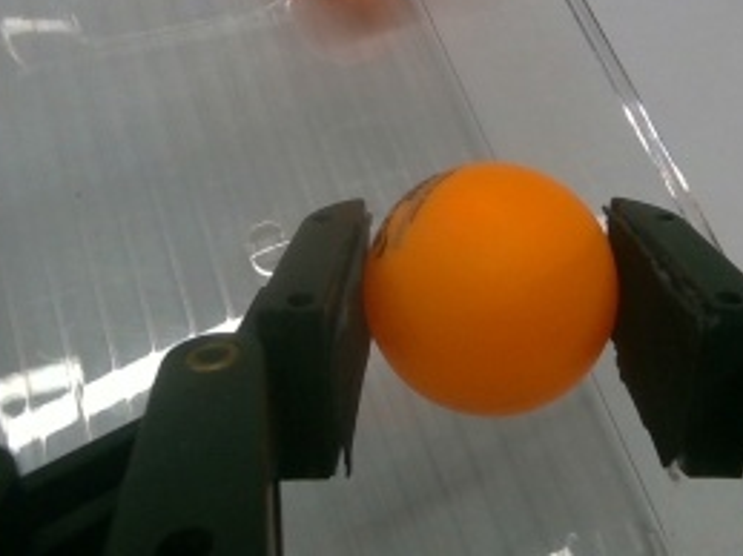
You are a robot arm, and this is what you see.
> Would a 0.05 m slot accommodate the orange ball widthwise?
yes
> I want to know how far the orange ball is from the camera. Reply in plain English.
Approximately 0.082 m.
